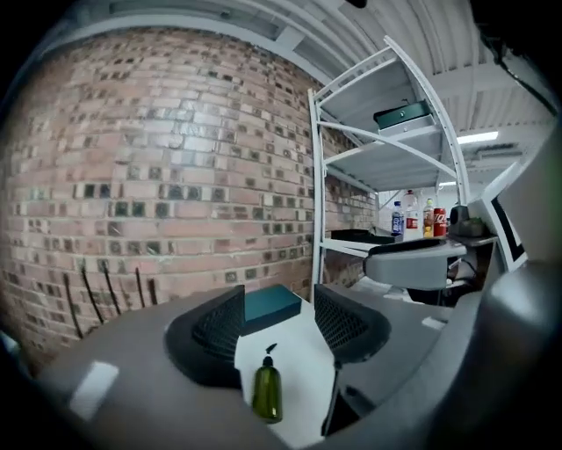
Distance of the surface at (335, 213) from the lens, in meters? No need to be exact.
Looks like 0.80 meters.
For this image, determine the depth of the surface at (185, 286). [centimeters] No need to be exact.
It's about 36 centimeters away.
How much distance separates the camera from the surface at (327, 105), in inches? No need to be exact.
Its depth is about 26 inches.
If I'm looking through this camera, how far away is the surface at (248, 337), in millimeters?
That's 324 millimeters.
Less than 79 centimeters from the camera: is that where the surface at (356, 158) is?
Yes
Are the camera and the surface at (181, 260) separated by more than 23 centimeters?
Yes
